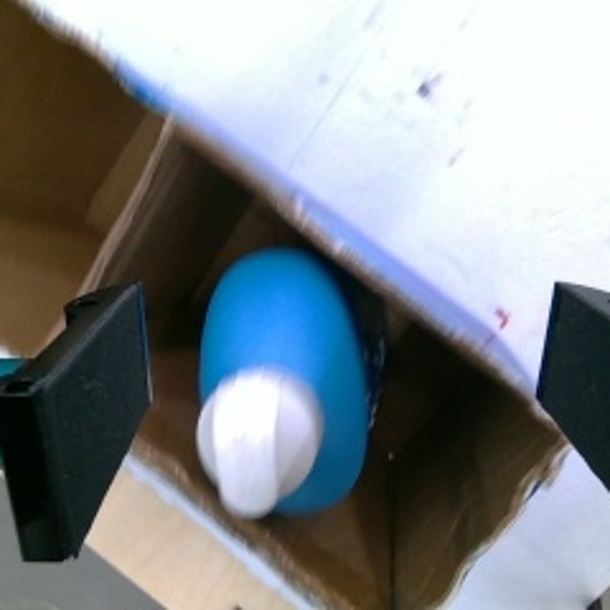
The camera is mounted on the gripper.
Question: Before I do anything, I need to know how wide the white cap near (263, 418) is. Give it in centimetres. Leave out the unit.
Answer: 3.1

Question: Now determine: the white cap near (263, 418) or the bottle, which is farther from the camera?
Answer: bottle

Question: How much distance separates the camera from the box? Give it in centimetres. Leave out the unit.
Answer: 28.6

